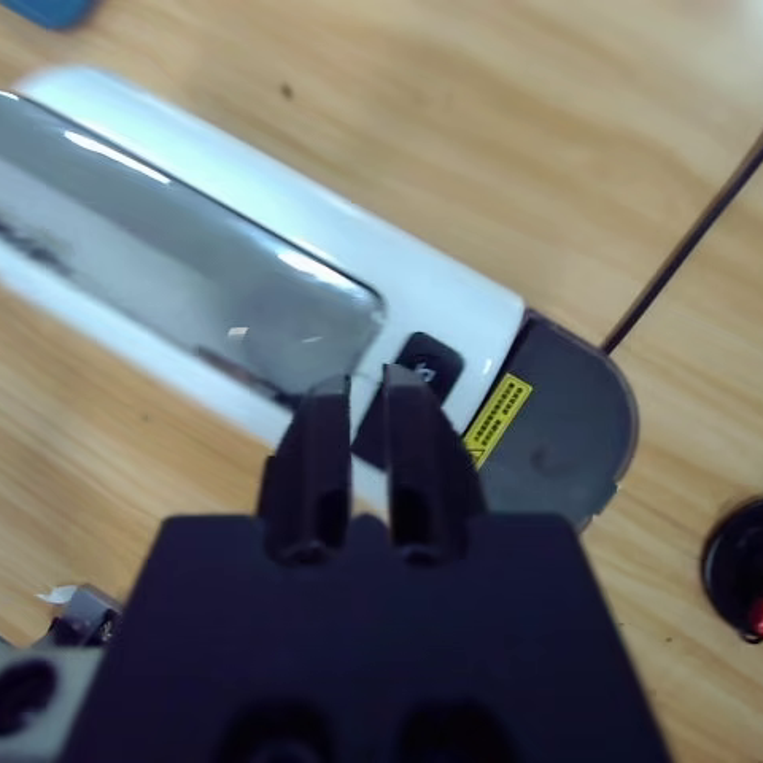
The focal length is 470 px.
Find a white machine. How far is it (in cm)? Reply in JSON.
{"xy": [177, 245], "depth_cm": 15.4}
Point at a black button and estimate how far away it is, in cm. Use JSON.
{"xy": [426, 356], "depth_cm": 14.9}
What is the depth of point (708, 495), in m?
0.349
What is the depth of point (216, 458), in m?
0.403
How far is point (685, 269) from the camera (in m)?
0.331
